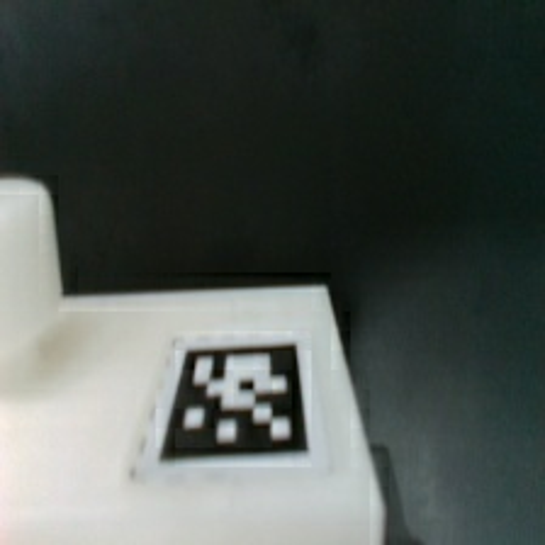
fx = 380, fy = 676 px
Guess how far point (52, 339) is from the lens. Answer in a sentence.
That's 7.3 cm.
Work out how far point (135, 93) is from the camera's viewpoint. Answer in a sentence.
Point (135, 93) sits about 8.7 cm away.
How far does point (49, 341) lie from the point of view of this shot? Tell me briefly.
Approximately 7.2 cm.
